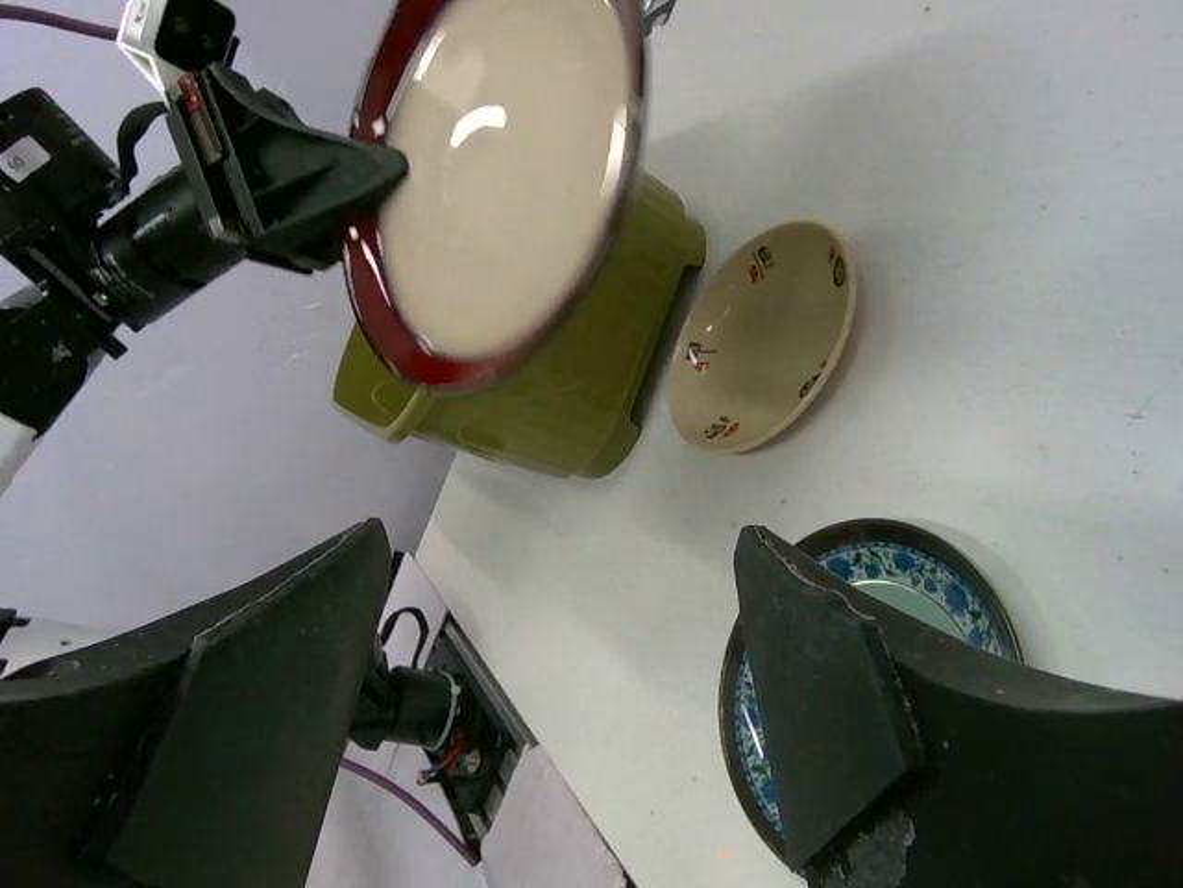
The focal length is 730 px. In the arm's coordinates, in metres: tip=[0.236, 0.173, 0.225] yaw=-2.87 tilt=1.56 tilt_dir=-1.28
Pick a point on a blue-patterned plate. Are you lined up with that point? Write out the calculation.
Blue-patterned plate: pixel (893, 559)
Where the gripper would land, going straight down: (1072, 726)
Gap right in the image ≈ -0.042 m
Gap up in the image ≈ 0.081 m
Image right, in the arm's axes = (cos(yaw), sin(yaw)) = (cos(-2.87), sin(-2.87)) = (-0.963, -0.268)
Image up, in the arm's axes = (-sin(yaw), cos(yaw)) = (0.268, -0.963)
Move = gap right × image right + gap up × image up = -0.042 × (-0.963, -0.268) + 0.081 × (0.268, -0.963) = (0.062, -0.067) m
Target = tip + move = (0.236, 0.173) + (0.062, -0.067) = (0.298, 0.106) m
Distance to move = √(0.062² + (-0.067)²) = 0.091 m
Lined up (within 0.02 m)? 0.091 ≥ 0.02, so no
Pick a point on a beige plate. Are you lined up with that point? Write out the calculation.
Beige plate: pixel (766, 332)
Where the gripper would land, going straight down: (1072, 726)
Gap right in the image ≈ -0.082 m
Gap up in the image ≈ 0.261 m
Image right, in the arm's axes = (cos(yaw), sin(yaw)) = (cos(-2.87), sin(-2.87)) = (-0.963, -0.268)
Image up, in the arm's axes = (-sin(yaw), cos(yaw)) = (0.268, -0.963)
Move = gap right × image right + gap up × image up = -0.082 × (-0.963, -0.268) + 0.261 × (0.268, -0.963) = (0.149, -0.229) m
Target = tip + move = (0.236, 0.173) + (0.149, -0.229) = (0.385, -0.056) m
Distance to move = √(0.149² + (-0.229)²) = 0.273 m
Lined up (within 0.02 m)? 0.273 ≥ 0.02, so no
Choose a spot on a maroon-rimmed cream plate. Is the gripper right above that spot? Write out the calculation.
Maroon-rimmed cream plate: pixel (463, 359)
Where the gripper would land, going straight down: (1072, 726)
Gap right in the image ≈ -0.100 m
Gap up in the image ≈ 0.140 m
Image right, in the arm's axes = (cos(yaw), sin(yaw)) = (cos(-2.87), sin(-2.87)) = (-0.963, -0.268)
Image up, in the arm's axes = (-sin(yaw), cos(yaw)) = (0.268, -0.963)
Move = gap right × image right + gap up × image up = -0.100 × (-0.963, -0.268) + 0.140 × (0.268, -0.963) = (0.134, -0.108) m
Target = tip + move = (0.236, 0.173) + (0.134, -0.108) = (0.370, 0.065) m
Distance to move = √(0.134² + (-0.108)²) = 0.172 m
Lined up (within 0.02 m)? 0.172 ≥ 0.02, so no
